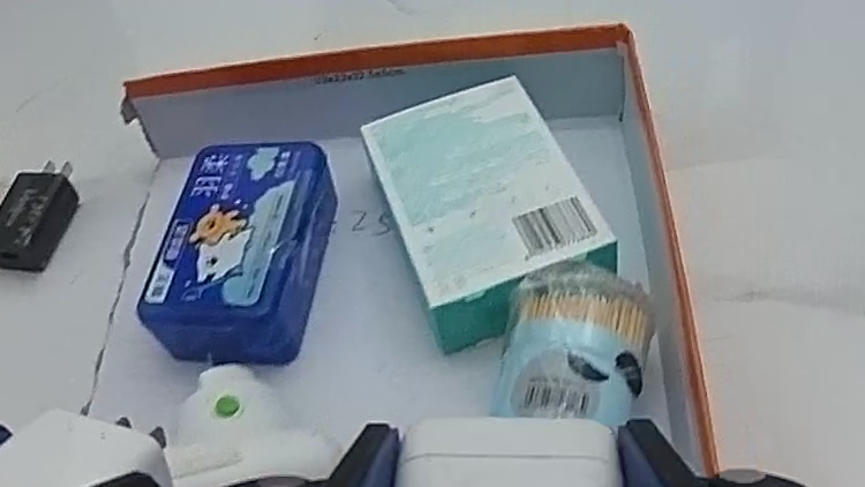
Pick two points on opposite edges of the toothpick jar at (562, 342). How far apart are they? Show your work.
Real size ≈ 4.5 cm
Edges: (505, 333), (648, 357)
Size in the image = √((648 - 505)² + (357 - 333)²) = 145 px
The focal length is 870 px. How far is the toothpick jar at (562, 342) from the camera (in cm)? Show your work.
Depth = focal length × real size / size in the image = 870 × 4.5 / 145 = 27.0 cm
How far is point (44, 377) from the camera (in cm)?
32.3
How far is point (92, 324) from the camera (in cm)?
33.8
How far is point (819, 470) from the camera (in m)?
0.27
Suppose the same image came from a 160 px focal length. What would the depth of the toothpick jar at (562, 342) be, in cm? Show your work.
Depth = focal length × real size / size in the image = 160 × 4.5 / 145 = 5.0 cm
